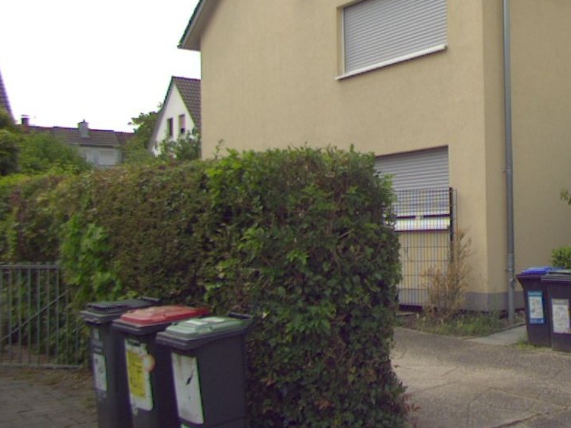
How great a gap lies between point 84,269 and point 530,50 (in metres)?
7.24

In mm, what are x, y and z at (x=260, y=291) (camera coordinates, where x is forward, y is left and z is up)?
(5273, 145, -476)

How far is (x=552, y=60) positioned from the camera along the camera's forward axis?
38.9 ft

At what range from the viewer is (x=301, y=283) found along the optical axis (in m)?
5.19

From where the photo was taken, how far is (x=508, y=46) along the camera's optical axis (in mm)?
11236

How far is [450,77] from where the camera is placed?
11.8 m

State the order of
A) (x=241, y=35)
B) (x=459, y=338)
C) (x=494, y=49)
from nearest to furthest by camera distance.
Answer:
(x=459, y=338)
(x=494, y=49)
(x=241, y=35)

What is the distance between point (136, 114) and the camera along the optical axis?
57.7 metres

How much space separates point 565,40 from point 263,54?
22.2 feet

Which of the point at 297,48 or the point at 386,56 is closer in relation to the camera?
the point at 386,56

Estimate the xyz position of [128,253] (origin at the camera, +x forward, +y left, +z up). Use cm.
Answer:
(700, 126, -31)

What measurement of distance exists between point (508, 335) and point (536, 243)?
2.19 metres

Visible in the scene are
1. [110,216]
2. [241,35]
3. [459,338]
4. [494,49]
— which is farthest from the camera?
[241,35]

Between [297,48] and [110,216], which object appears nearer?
[110,216]

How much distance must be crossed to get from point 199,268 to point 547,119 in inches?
298

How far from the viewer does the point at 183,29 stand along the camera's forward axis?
764 inches

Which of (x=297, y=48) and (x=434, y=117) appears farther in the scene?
(x=297, y=48)

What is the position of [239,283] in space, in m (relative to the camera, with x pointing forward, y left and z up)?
(5.48, 0.29, -0.45)

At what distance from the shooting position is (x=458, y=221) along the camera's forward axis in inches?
458

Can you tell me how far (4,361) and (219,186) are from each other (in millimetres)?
4927

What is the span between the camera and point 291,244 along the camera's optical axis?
5084mm

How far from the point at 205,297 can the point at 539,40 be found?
7767mm

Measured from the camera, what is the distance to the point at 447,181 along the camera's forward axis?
1206 cm
